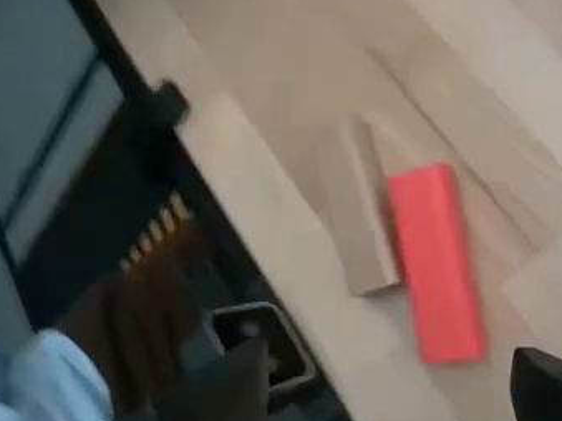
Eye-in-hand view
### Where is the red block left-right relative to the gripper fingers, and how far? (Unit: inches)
1.1 inches right

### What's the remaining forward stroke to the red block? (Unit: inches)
4.0 inches

